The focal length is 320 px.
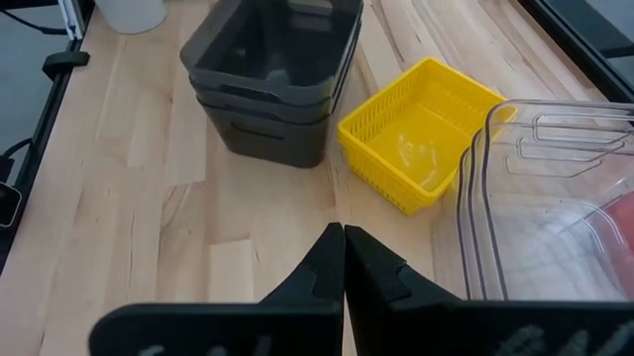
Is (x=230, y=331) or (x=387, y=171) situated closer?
(x=230, y=331)

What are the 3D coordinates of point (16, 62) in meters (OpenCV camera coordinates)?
(-0.443, -0.175, 0.474)

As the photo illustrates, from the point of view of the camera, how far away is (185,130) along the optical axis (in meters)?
0.396

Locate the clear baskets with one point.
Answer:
(555, 198)

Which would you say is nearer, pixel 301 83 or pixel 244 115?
pixel 244 115

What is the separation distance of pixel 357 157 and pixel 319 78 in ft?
0.552

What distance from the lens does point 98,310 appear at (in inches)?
11.18

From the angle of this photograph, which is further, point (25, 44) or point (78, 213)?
point (25, 44)

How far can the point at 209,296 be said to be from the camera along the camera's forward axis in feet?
0.955

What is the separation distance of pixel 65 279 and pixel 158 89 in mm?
257

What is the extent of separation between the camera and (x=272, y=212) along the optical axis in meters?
0.337

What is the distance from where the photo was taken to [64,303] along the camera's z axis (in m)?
0.287

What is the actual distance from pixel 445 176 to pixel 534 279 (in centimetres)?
12.7

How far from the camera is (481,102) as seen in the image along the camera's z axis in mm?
344

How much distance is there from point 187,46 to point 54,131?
0.771ft

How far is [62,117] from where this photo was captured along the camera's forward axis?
0.409 metres

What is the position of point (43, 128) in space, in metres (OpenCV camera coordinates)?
(-0.342, -0.066, 0.401)

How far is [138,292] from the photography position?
292mm
